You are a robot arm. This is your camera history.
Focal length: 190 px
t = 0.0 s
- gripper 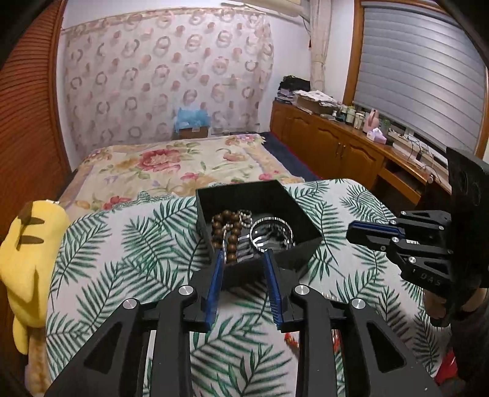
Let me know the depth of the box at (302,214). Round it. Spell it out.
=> Twenty-four centimetres
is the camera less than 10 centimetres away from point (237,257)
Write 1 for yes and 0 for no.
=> 0
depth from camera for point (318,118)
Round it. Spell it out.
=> One hundred forty-nine centimetres
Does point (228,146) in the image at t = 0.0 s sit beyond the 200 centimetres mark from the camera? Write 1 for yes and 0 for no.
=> 0
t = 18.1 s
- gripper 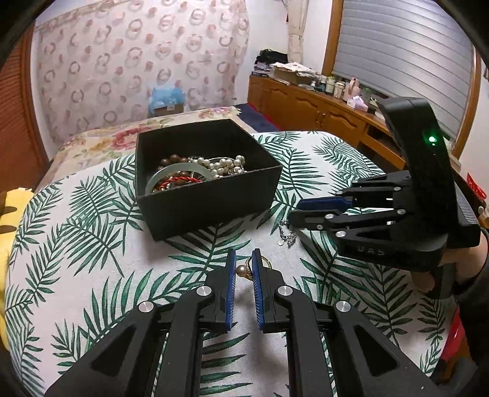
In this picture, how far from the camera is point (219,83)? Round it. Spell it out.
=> One hundred seventy-five centimetres
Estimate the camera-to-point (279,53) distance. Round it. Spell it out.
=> One hundred fifty-six centimetres
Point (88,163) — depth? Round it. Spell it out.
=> Sixty-nine centimetres
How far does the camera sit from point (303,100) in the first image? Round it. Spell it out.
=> One hundred fifty-eight centimetres
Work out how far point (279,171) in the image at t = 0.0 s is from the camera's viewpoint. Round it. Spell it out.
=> One hundred four centimetres
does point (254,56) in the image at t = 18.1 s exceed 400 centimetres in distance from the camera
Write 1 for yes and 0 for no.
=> 0
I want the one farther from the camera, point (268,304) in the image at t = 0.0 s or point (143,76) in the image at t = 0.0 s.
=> Point (143,76) in the image at t = 0.0 s
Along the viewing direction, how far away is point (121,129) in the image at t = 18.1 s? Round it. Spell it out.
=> Ninety-six centimetres
